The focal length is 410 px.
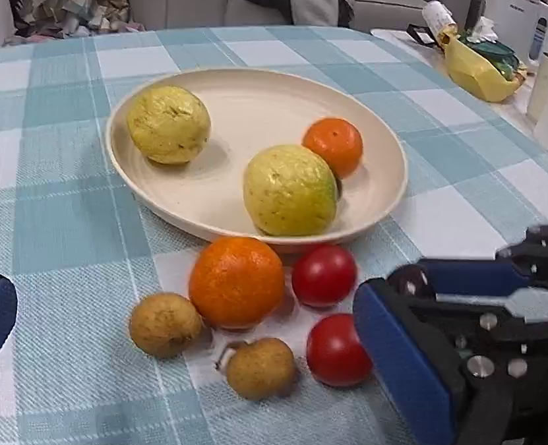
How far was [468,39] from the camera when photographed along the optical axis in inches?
29.52

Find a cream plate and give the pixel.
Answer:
(262, 96)

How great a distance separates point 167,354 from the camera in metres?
0.154

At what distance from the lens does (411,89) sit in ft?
1.391

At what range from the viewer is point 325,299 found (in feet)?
0.608

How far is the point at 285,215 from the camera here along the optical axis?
194 millimetres

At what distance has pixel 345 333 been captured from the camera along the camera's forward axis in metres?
0.157

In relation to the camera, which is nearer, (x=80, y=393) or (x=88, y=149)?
(x=80, y=393)

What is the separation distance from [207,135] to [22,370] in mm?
168

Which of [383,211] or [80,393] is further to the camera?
[383,211]

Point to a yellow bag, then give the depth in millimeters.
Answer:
[476,67], 659 millimeters

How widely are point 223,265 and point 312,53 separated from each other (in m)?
0.375

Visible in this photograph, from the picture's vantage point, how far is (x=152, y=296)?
0.513 feet

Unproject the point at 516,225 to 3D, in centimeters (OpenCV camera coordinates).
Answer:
(19.0, 1.0, 27.4)

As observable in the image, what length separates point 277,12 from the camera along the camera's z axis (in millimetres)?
1117

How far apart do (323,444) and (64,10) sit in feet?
5.450

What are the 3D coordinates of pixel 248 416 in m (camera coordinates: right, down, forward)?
(-0.006, 0.079, 0.153)

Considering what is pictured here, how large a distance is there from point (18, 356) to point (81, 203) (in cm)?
10.4

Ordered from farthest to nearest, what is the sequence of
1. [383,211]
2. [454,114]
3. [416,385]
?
1. [454,114]
2. [383,211]
3. [416,385]
